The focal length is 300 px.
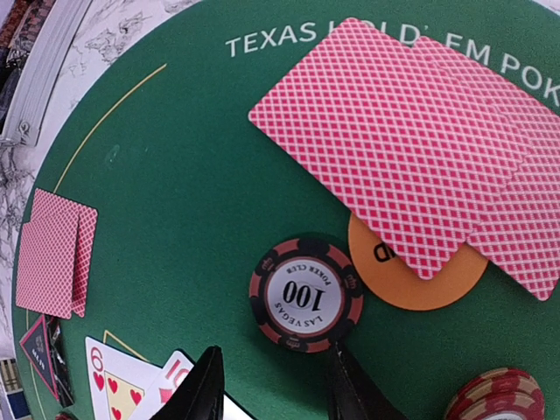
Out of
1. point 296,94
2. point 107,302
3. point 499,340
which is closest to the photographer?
point 499,340

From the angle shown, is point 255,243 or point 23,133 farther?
point 23,133

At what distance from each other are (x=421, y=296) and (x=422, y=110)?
62 millimetres

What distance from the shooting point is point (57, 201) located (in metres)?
0.160

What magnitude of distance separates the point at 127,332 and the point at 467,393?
0.147 meters

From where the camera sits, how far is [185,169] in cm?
12.5

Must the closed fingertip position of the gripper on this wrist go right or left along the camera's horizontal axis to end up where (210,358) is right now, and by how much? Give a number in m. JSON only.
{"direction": "left", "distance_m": 0.020}

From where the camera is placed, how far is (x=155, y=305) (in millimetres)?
123

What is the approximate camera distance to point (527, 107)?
7.8 cm

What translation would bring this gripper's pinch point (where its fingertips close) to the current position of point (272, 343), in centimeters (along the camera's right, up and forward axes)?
(-0.1, 0.2, 0.9)

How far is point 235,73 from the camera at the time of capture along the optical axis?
12.3 cm

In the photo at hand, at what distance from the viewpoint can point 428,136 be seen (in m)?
0.090

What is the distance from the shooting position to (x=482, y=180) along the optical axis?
0.082 meters

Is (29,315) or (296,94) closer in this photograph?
(296,94)

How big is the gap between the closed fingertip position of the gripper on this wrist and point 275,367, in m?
0.011

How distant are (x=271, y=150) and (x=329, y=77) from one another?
0.118 ft

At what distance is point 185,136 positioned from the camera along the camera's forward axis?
0.419 feet

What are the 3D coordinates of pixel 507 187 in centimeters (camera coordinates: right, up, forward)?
(7.7, 0.7, 7.8)

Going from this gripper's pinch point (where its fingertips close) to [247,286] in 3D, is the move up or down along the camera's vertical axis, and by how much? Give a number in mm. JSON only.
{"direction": "up", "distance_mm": 23}

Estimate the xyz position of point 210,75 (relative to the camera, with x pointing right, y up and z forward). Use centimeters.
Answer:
(-2.9, 6.1, 12.8)

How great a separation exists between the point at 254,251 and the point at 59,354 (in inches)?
6.12

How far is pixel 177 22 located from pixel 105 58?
6.5cm

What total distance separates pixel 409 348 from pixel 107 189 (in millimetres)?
155

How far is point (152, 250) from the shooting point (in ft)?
0.416

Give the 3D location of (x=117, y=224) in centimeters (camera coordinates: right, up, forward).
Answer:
(-7.7, -0.8, 13.7)

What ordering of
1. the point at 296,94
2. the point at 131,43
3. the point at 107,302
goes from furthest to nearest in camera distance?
the point at 131,43 → the point at 107,302 → the point at 296,94
